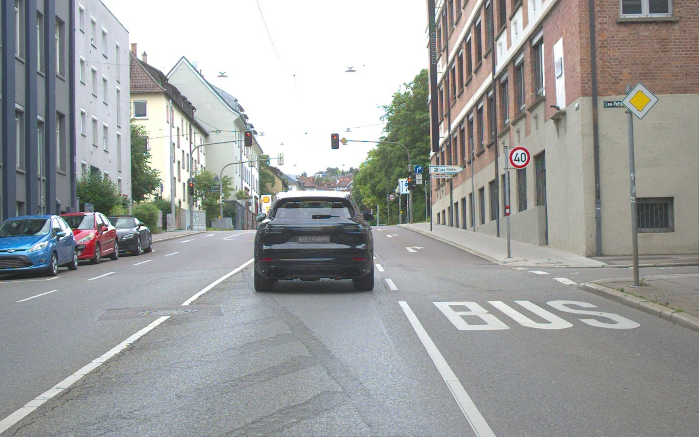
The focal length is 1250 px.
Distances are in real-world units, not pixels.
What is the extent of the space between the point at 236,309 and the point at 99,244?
17.7m

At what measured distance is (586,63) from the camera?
32.3 meters

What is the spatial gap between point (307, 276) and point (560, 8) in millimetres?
18652

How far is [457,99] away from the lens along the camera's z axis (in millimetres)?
71094

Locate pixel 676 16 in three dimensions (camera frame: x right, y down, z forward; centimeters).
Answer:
(833, -498, 3157)

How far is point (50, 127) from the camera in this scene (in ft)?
151

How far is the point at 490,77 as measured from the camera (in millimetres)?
54265

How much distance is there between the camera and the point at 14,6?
133ft

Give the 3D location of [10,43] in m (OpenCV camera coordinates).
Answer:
(-10.81, -5.44, 39.99)

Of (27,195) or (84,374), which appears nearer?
(84,374)

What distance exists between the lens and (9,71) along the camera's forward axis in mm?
40003

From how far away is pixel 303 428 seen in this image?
8421mm

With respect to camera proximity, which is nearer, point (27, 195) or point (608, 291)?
point (608, 291)

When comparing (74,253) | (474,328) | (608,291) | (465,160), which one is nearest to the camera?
(474,328)

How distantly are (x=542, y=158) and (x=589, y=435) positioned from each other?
32.2 metres

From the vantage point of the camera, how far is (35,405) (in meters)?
9.36

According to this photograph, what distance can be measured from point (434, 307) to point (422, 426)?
29.3 feet

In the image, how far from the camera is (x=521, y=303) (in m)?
17.8

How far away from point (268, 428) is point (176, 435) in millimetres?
725

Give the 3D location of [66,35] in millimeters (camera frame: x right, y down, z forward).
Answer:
(-11161, -7068, 49572)

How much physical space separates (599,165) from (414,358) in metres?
20.4

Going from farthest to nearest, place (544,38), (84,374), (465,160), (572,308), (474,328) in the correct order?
(465,160) > (544,38) > (572,308) > (474,328) > (84,374)

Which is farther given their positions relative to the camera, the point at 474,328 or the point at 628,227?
the point at 628,227
